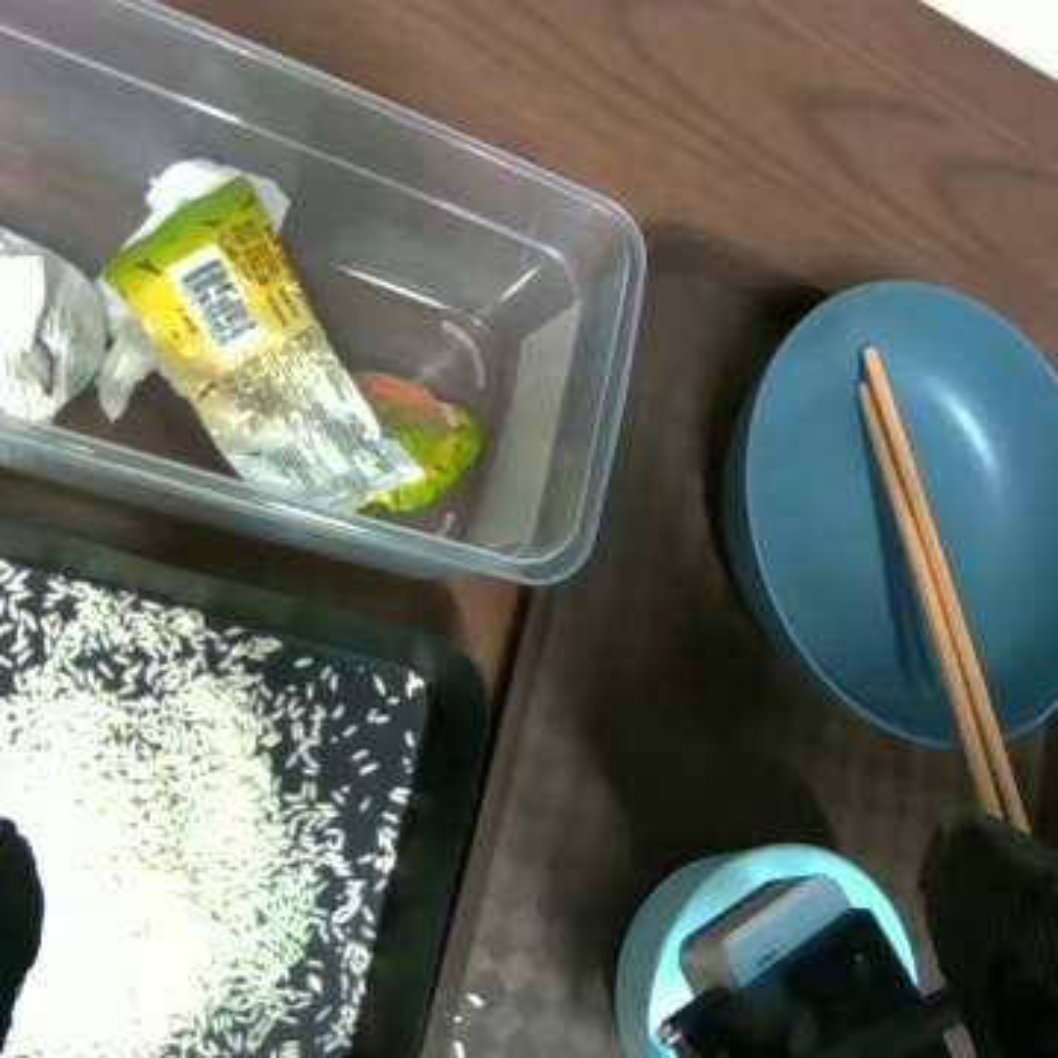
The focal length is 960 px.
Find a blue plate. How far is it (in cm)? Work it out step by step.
Location: (988, 409)
Edges: (806, 659), (1050, 372)
Span in the image = √((1050 - 806)² + (659 - 372)²) = 377 px
Actual span ≈ 17.7 cm
Distance = focal length × actual span / span in the image = 960 × 17.7 / 377 = 45.1 cm
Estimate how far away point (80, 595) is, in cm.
33.0
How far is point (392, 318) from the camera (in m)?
0.39
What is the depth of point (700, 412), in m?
0.43
